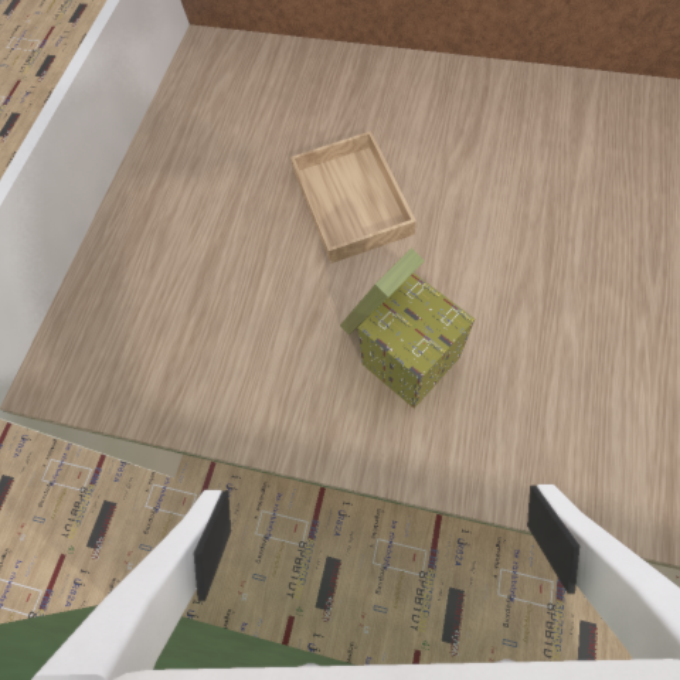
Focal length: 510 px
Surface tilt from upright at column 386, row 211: 90°
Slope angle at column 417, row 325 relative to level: 0°
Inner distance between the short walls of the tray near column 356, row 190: 7.0 inches
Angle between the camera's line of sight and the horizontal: 67°
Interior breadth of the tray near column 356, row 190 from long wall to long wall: 5.0 inches
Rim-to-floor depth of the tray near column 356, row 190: 1.2 inches
